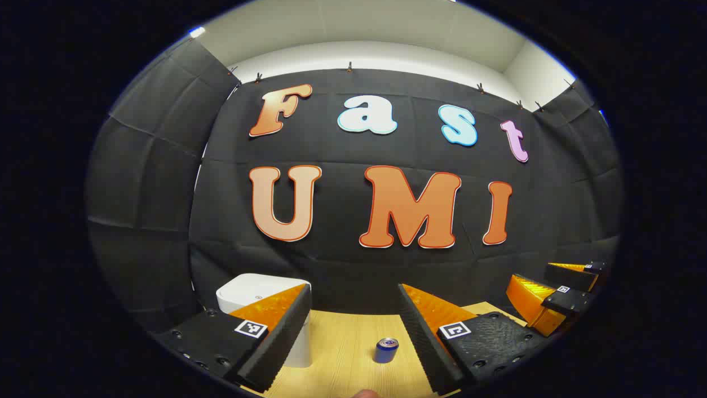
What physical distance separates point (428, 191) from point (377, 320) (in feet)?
2.14

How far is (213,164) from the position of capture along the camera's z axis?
658 mm

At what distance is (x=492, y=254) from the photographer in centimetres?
62.7

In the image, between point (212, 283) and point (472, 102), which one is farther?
point (472, 102)

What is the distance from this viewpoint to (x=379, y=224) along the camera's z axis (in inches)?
24.84

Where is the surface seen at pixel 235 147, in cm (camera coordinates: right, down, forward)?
(-54.4, -27.6, 67.8)

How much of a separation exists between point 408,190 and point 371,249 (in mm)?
280

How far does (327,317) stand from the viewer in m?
0.63

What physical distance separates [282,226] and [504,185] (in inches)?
39.92

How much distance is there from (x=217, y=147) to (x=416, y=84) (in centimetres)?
105.2

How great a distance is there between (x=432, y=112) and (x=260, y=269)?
1100mm

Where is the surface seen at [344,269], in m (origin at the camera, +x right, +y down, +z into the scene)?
(-0.034, 0.306, 0.645)

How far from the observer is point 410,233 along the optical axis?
0.62 meters

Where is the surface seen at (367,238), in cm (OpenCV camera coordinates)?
(5.0, 16.0, 63.3)

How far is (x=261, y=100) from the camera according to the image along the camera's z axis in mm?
704

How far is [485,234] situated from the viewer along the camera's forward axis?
630mm

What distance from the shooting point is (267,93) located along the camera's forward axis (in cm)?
70.6

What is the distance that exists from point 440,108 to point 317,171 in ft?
2.14

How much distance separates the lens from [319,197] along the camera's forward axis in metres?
0.65
